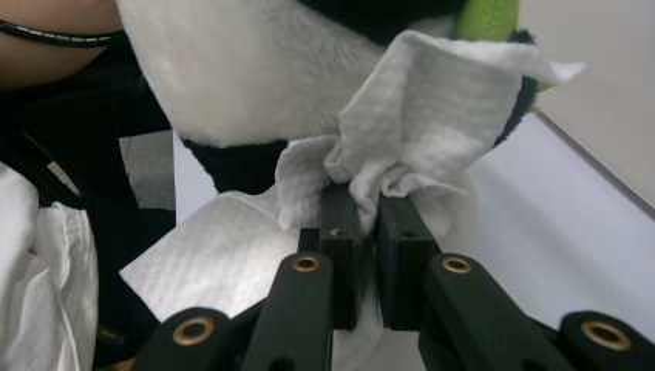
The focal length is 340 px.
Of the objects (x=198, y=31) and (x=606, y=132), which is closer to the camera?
(x=198, y=31)

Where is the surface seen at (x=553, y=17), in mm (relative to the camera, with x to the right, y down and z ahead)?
(172, -127, 253)

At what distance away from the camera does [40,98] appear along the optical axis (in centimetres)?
38.5

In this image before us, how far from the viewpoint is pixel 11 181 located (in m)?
0.31

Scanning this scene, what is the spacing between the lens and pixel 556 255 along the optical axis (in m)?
0.20

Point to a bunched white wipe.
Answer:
(402,132)

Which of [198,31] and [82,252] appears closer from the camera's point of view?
[198,31]

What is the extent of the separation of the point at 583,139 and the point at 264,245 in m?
0.26

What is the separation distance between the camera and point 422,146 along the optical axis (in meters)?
0.11

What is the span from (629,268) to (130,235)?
1.342ft

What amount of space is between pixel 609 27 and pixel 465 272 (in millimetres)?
236

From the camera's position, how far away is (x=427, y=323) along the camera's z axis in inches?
2.88

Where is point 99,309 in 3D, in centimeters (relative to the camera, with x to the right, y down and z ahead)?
(-20.5, 11.2, 30.0)

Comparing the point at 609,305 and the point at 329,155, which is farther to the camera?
the point at 609,305

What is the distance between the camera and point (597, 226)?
0.21 meters

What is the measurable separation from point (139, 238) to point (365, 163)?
0.33m

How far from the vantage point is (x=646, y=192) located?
210mm

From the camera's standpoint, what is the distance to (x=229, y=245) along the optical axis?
0.399 ft
